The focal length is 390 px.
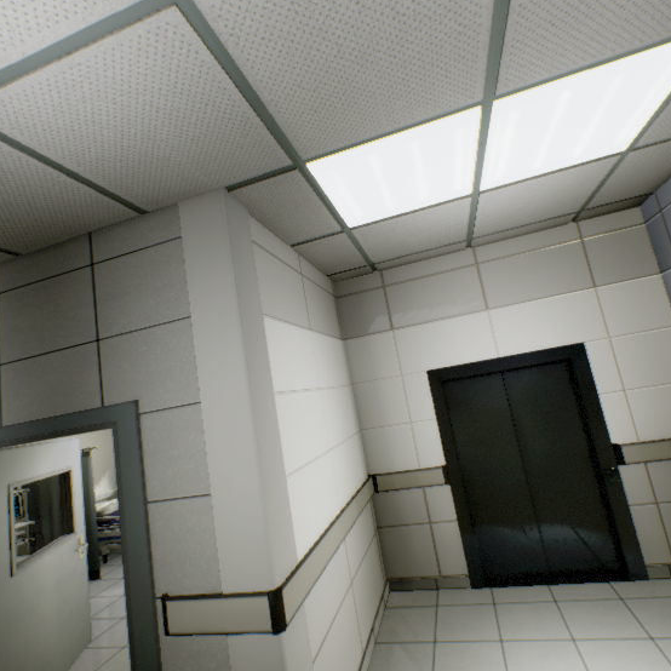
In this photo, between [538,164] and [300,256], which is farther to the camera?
[300,256]

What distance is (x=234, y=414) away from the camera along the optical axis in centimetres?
206

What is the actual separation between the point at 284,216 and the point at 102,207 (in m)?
1.08

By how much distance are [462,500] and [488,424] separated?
0.80 metres

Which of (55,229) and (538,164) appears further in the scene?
(538,164)

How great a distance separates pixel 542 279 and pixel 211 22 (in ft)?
11.8

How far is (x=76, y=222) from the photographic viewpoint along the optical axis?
2341mm

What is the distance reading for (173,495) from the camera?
2.14 metres

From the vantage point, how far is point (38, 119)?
156 centimetres

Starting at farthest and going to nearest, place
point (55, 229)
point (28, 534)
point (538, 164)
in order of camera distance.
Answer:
point (28, 534) > point (538, 164) > point (55, 229)

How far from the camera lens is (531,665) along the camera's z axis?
2.64 metres

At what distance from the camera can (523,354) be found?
3.78m

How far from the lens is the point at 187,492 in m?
2.12

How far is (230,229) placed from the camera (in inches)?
87.6

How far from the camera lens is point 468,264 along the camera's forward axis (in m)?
4.05

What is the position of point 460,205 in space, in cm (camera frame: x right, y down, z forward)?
(98, -101, 297)

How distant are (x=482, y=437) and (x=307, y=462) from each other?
2.14 metres

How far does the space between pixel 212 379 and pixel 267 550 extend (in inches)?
35.7

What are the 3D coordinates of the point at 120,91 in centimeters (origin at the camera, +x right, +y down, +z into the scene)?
(-82, -93, 149)

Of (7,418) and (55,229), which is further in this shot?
(7,418)

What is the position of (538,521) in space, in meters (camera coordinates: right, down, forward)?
(1.97, 1.80, 3.73)

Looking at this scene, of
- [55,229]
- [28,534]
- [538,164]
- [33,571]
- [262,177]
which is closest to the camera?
[262,177]

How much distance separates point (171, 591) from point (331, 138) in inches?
98.7
